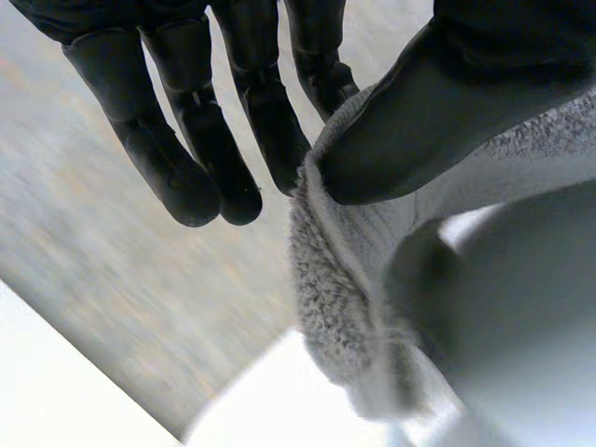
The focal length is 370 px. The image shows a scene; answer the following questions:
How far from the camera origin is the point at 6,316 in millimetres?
490

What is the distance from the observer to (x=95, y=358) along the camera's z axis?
0.572 metres

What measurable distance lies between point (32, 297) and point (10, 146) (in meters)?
0.228

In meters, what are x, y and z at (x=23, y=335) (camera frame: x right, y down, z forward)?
(-0.371, 0.147, 0.488)

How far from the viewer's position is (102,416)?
0.493 metres

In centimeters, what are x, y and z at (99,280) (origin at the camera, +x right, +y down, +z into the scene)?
(-31.2, 8.5, 56.8)

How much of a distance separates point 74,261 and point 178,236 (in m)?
0.159

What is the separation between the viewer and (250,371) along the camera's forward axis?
61.0cm

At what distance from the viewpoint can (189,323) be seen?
59.8 centimetres

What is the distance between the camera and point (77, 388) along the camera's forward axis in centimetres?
49.5

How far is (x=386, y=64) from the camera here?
0.631 metres

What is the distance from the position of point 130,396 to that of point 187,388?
8.8 centimetres

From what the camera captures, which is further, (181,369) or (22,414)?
(181,369)

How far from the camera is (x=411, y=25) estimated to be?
2.079 feet

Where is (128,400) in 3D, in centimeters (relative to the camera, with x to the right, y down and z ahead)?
(-26.4, 27.0, 56.1)

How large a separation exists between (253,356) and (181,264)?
7.82 inches

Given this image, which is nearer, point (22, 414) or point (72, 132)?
point (22, 414)

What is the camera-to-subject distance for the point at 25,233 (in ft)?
1.793

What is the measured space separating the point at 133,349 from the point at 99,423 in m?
0.122

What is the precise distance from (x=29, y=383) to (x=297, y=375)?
32.7 centimetres

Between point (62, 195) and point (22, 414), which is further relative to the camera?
point (62, 195)
